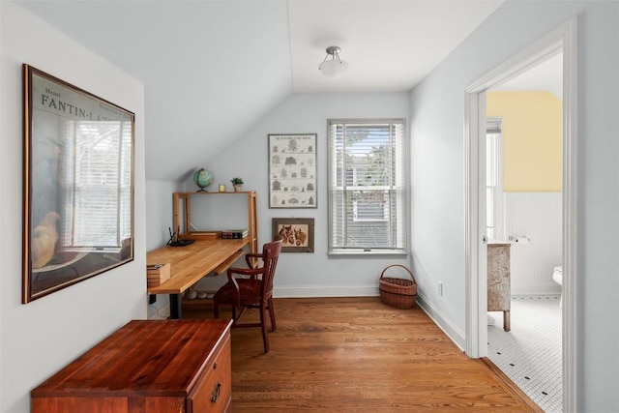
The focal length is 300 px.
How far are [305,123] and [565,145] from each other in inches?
101

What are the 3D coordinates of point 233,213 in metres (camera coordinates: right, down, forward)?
(-0.89, 0.08, 3.50)

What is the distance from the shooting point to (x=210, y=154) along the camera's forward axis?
10.9 ft

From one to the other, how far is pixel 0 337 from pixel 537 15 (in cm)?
260

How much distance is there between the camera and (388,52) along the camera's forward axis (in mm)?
2533

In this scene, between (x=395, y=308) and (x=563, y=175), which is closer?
(x=563, y=175)

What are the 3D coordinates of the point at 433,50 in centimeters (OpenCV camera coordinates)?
(105, -131, 251)

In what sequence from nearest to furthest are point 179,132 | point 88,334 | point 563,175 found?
point 88,334, point 563,175, point 179,132

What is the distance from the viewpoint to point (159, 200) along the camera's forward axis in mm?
2891

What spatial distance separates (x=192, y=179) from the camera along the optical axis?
3.46 m

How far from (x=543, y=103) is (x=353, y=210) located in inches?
101

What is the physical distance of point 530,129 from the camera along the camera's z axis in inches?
139

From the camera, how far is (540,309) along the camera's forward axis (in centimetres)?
314

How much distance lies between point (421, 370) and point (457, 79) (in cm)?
224

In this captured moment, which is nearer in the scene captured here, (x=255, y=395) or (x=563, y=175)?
(x=563, y=175)

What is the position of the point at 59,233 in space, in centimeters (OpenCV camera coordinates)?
(-86, 9, 102)

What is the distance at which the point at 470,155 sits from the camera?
2.20 meters

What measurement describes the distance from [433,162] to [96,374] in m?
2.85

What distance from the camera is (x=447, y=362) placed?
2.21 m

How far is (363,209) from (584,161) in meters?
2.35

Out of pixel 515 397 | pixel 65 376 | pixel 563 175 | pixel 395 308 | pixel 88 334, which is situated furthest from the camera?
pixel 395 308

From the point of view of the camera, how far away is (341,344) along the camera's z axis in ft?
8.04

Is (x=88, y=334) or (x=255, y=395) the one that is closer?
(x=88, y=334)
